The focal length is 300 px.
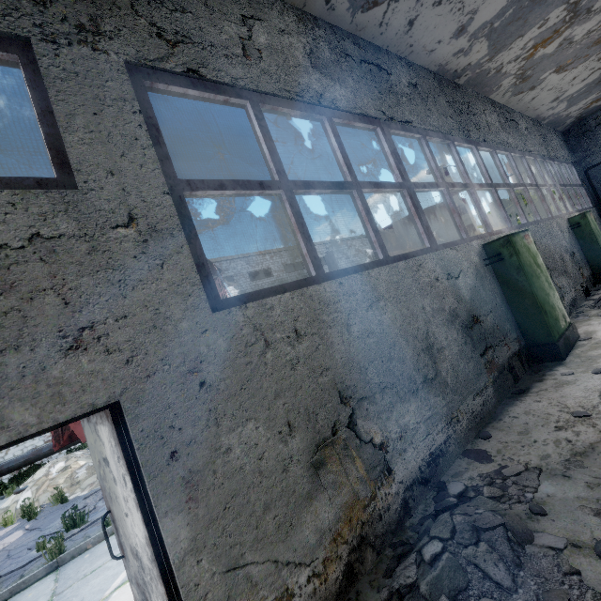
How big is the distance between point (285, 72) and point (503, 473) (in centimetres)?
551

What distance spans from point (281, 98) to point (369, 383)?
375 centimetres

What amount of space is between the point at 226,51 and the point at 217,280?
9103 millimetres

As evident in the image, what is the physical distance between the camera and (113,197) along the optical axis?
237 centimetres

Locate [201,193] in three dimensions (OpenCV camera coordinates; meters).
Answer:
(-0.96, -1.04, 2.92)

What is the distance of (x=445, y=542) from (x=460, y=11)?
28.3 ft

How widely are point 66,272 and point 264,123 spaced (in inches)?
108

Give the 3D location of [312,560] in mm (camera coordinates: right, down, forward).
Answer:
(95, 2098, 2428)

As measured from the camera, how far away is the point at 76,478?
9.59m

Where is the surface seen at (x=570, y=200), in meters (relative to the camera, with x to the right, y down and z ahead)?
(11.08, -4.11, 12.34)

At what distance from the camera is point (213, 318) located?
2.54 metres

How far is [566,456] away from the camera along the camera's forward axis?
123 inches

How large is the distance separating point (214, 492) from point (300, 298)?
1813mm

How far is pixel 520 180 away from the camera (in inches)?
360

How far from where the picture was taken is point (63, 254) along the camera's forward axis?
208cm

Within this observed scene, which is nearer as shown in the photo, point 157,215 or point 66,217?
point 66,217

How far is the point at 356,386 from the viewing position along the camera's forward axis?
3.19 meters

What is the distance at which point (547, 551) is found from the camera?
88.2 inches

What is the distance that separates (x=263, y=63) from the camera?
3.86 meters

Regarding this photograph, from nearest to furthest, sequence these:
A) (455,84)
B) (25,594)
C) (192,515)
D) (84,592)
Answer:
(192,515), (84,592), (25,594), (455,84)

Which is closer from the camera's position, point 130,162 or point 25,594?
point 130,162

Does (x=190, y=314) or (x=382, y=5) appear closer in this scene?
(x=190, y=314)

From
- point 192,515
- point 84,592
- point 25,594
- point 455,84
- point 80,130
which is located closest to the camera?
point 192,515
